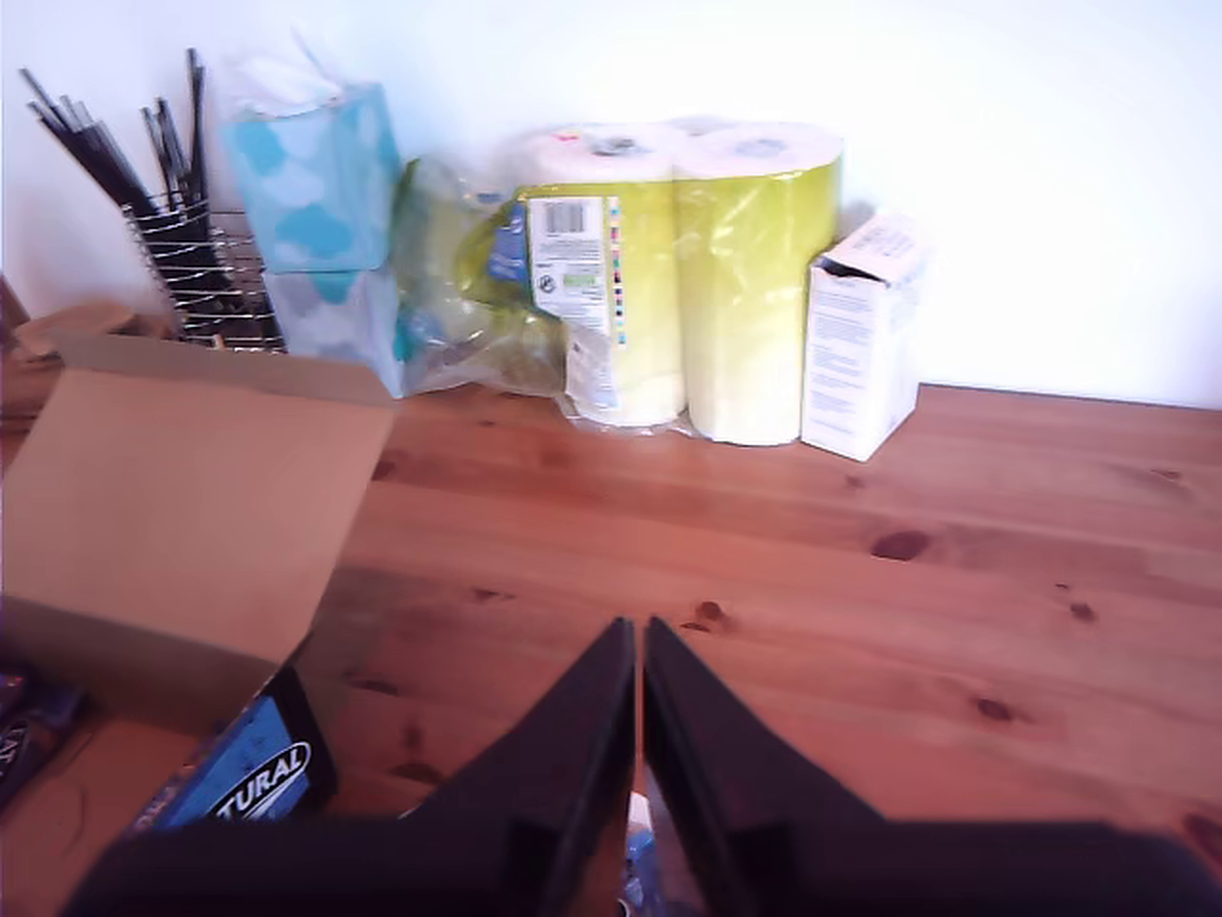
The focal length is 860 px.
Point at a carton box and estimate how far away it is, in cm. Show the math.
Pixel: (860, 386)
Edge pixels: (855, 459), (872, 220)
Span in the image = sqrt((872 - 855)^2 + (459 - 220)^2) = 240 px
Actual span: about 17.4 cm
Depth = focal length * actual span / span in the image = 860 * 17.4 / 240 = 62.3 cm
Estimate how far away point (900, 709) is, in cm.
46.6
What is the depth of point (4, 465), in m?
0.743
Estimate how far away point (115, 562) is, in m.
0.455
